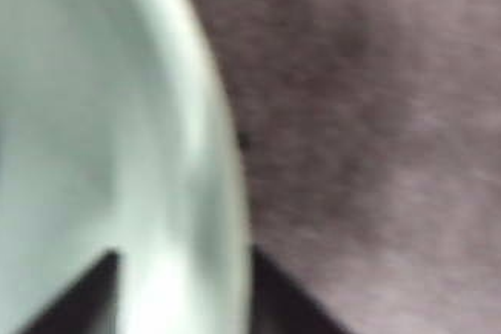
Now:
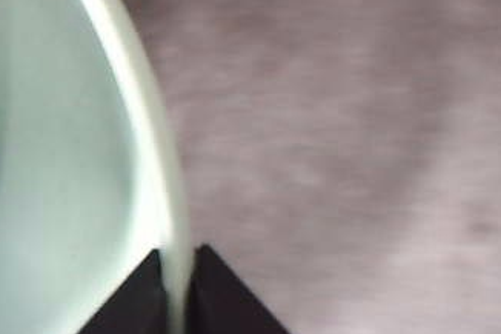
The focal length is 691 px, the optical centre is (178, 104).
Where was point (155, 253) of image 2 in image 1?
on the gripper
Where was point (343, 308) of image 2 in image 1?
out of view
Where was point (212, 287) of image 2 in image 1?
on the gripper
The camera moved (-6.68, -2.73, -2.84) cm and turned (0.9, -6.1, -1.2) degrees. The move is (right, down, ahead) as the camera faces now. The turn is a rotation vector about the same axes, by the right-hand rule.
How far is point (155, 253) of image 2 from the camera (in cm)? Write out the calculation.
Match in image 1: it moves with the camera, so can't triangulate
Depth ≈ 12.0 cm
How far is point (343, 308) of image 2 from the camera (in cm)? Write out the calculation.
Match in image 1: out of view, so can't triangulate
Depth ≈ 18.3 cm
